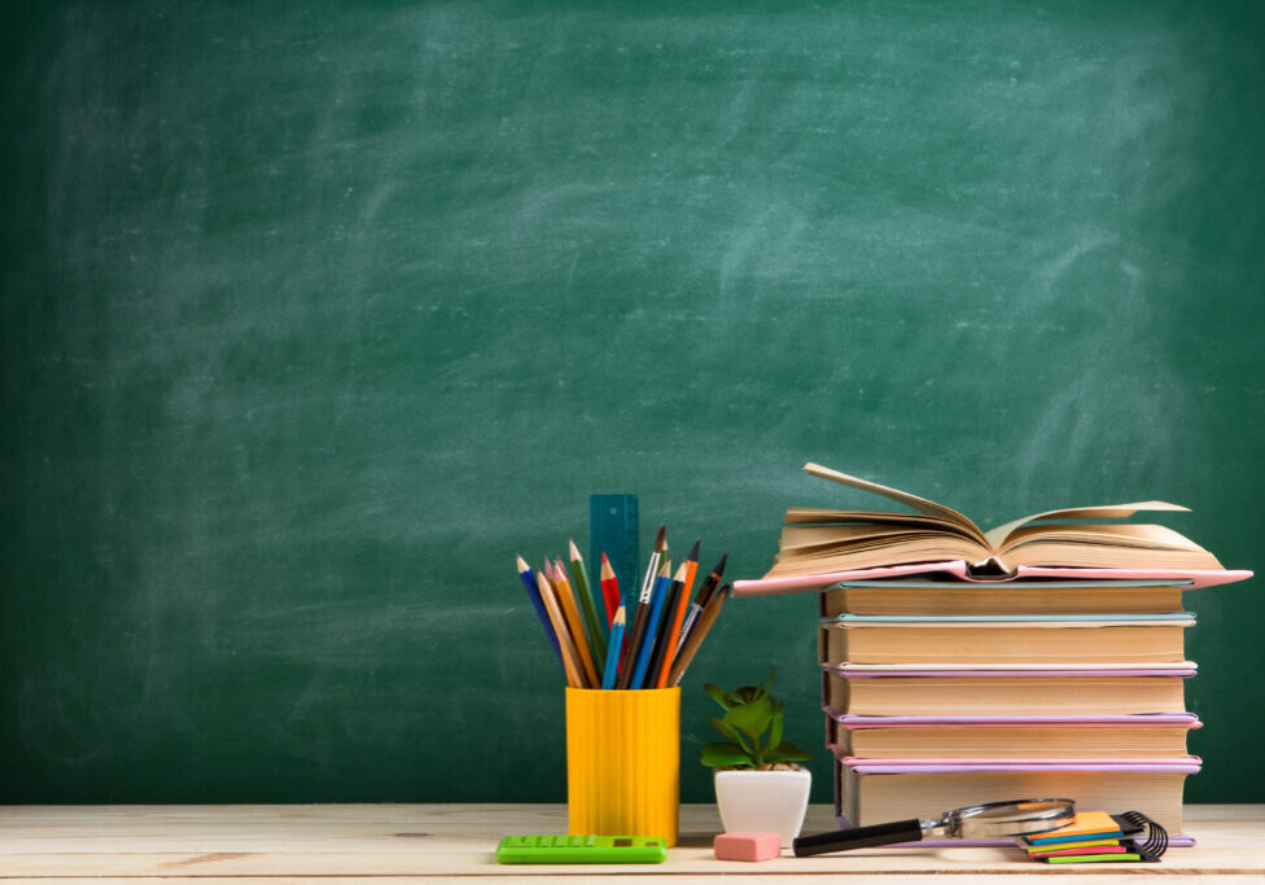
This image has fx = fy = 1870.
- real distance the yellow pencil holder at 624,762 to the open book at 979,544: 0.9 ft
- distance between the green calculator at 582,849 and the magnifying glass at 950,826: 0.8 ft
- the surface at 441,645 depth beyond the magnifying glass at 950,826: 1.0 ft
